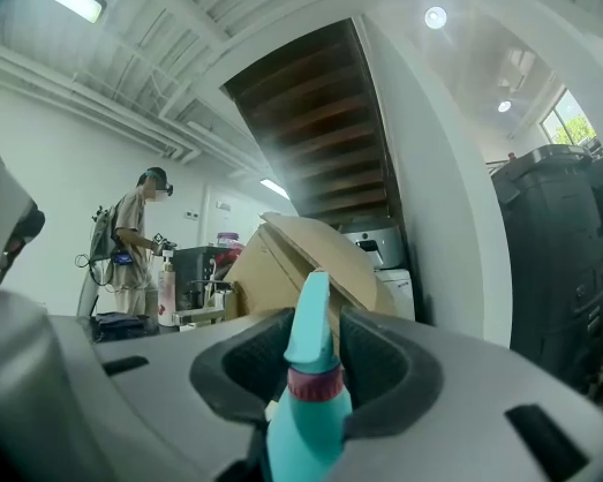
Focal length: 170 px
> Estimate depth: the point at (x=324, y=263). Answer in inches. Roughly is fine.
12
> The point at (x=223, y=185) and the point at (x=441, y=168): which of them is farther from the lens?
point at (x=223, y=185)
> Taking the point at (x=193, y=250) as the closer one, how much farther is the point at (x=429, y=269)? Answer in inches. Roughly is fine.
6
> What depth would a depth sensor at the camera report for the point at (x=227, y=293)? Answer in inches. Roughly is fine.
15
> Camera-to-point at (x=308, y=213) range? Answer in inches. Roughly is fine.
94
> Next, the distance between the point at (x=193, y=250) and the point at (x=441, y=168). Answer in inches. Roughly is fine.
44
